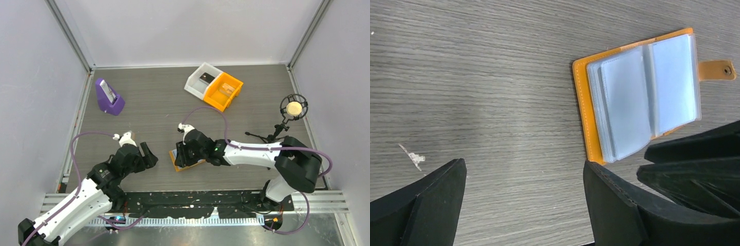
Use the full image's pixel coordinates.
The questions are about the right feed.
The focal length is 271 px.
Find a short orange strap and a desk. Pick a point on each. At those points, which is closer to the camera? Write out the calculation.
Short orange strap: pixel (715, 70), depth ~ 28.9 cm
Desk: pixel (451, 77), depth ~ 18.7 cm
Comparison: 18.7 < 28.9
Answer: desk
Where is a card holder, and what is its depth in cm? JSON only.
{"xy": [638, 95], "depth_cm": 25.6}
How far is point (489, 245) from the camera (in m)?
0.22
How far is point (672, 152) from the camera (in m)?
0.21
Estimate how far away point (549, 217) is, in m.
0.25
